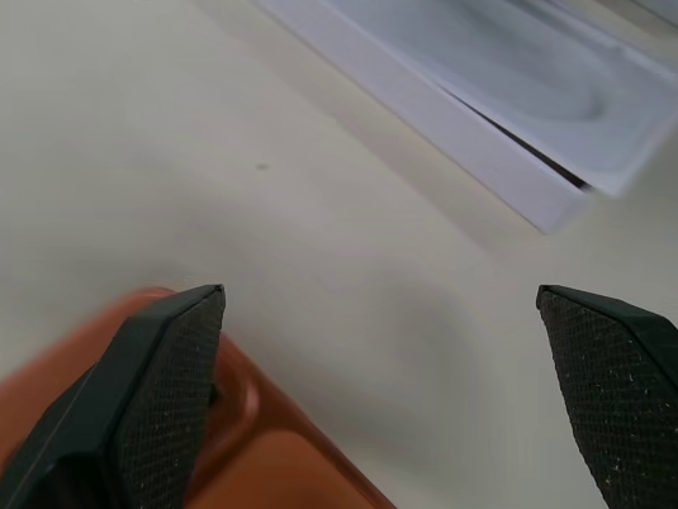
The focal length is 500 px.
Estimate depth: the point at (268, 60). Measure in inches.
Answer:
About 7.6 inches
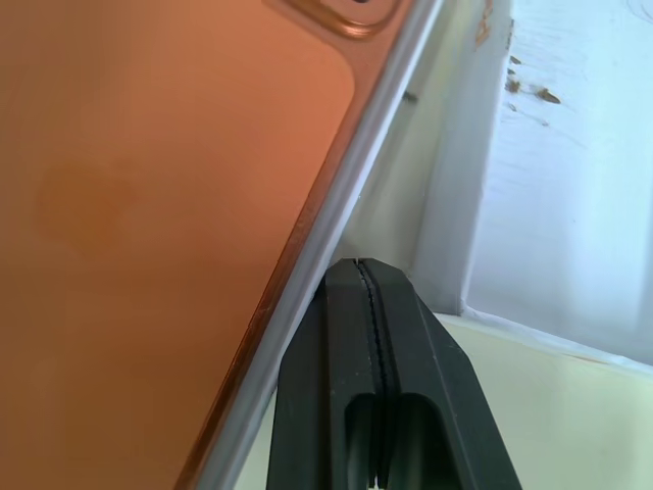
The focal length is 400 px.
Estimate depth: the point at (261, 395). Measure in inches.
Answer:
About 2.9 inches
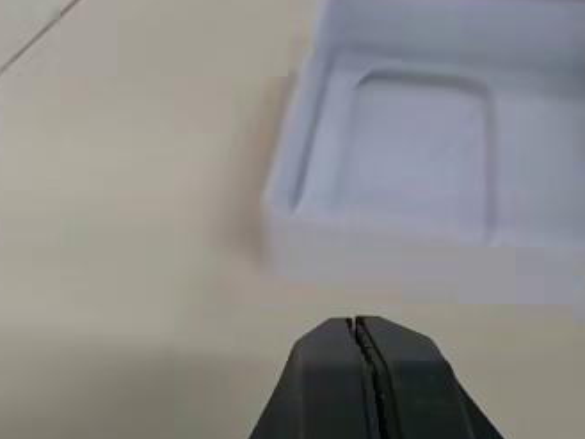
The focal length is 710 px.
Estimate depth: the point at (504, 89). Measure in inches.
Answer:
About 8.9 inches
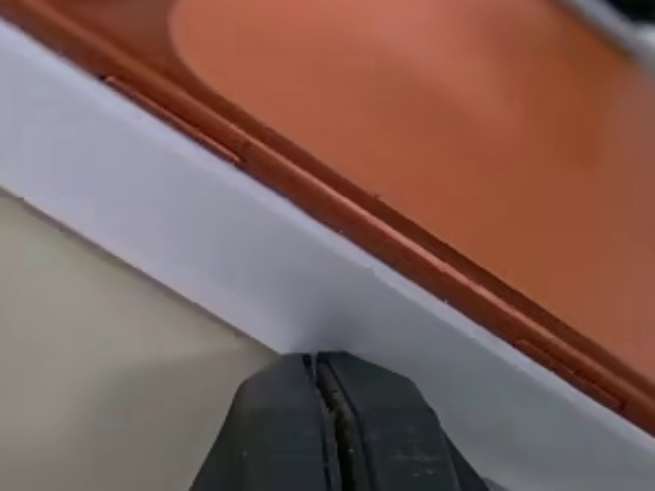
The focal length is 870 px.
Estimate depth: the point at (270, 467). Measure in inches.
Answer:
About 2.6 inches
